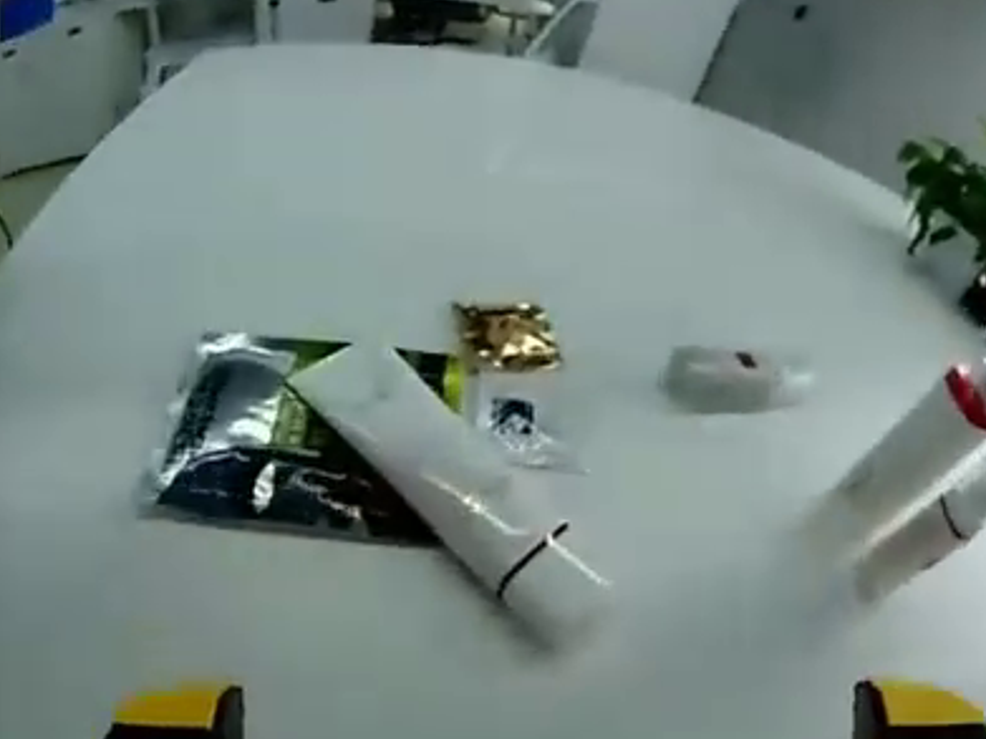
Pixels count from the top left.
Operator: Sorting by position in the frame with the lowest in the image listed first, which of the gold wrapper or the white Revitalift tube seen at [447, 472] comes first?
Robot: the white Revitalift tube
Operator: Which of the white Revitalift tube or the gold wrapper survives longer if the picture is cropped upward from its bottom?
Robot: the gold wrapper
